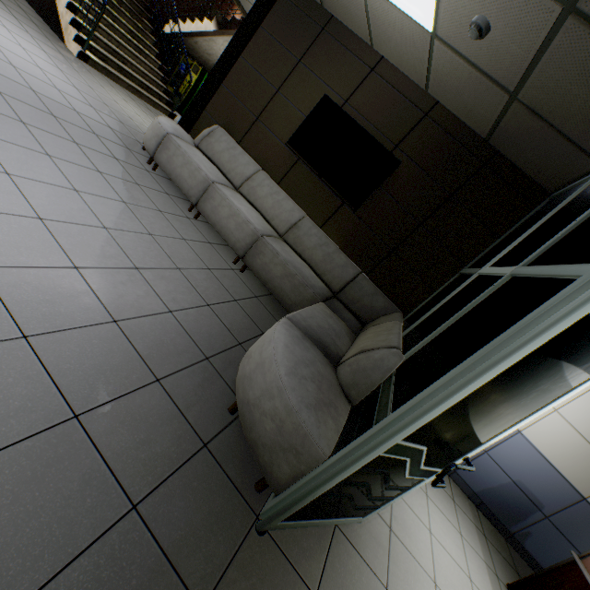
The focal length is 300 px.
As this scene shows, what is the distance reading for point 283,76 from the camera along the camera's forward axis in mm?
4512

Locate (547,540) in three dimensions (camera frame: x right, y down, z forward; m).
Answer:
(3.23, 3.15, 3.78)

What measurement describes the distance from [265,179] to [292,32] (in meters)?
2.18

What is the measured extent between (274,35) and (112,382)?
5.35 m

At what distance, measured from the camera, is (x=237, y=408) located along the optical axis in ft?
6.84

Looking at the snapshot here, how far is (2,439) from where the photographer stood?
1.17 m

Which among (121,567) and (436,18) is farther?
(436,18)

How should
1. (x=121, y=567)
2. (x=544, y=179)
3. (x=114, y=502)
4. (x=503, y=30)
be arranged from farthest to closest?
(x=544, y=179) → (x=503, y=30) → (x=114, y=502) → (x=121, y=567)

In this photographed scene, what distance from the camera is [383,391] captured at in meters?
1.97

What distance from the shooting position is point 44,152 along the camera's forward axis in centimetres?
279

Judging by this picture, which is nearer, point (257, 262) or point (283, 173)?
point (257, 262)

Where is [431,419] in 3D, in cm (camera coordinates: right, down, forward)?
(63, 58, 136)

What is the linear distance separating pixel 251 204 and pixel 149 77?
620cm

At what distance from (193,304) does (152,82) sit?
8.25 m

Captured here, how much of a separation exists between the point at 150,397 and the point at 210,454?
49 cm

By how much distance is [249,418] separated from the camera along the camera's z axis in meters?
1.84

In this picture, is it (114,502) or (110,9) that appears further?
(110,9)

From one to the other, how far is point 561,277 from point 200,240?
3586mm

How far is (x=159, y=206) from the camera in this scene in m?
3.71

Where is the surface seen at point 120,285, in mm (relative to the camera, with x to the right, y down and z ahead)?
(-1329, -74, 2244)

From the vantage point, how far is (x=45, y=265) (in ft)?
6.23

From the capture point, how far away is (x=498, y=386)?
1339 millimetres

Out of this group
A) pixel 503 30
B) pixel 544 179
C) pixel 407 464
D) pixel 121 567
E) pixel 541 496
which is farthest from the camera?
pixel 541 496
